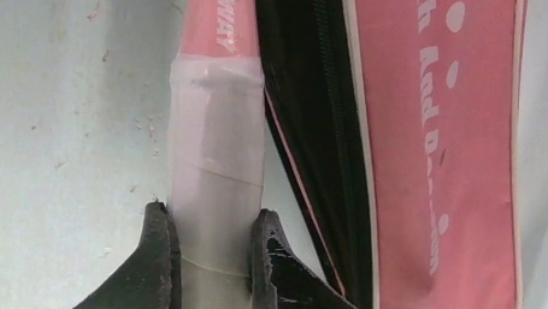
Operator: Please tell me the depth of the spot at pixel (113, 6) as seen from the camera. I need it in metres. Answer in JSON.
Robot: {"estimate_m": 0.210}
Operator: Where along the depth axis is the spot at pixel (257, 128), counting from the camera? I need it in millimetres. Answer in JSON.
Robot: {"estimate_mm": 126}
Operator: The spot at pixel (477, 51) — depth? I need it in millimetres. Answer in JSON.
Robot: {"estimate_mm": 231}
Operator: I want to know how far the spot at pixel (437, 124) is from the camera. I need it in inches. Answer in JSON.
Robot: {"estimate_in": 8.8}
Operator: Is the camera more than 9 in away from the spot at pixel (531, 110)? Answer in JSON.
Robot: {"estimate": true}
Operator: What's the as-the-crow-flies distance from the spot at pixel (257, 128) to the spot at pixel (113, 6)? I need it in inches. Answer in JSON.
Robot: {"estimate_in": 4.7}
